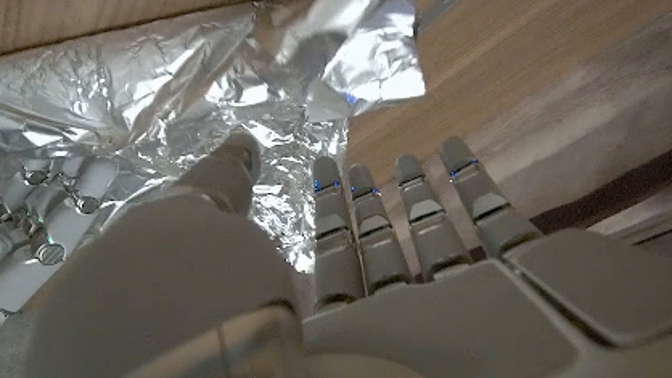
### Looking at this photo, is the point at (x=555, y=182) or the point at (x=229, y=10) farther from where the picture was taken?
The point at (x=555, y=182)

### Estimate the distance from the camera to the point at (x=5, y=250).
20.4 centimetres

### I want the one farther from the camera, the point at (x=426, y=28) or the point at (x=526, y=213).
The point at (x=526, y=213)

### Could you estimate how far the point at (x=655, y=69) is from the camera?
39.5 centimetres

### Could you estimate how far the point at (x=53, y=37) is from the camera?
18.9 centimetres

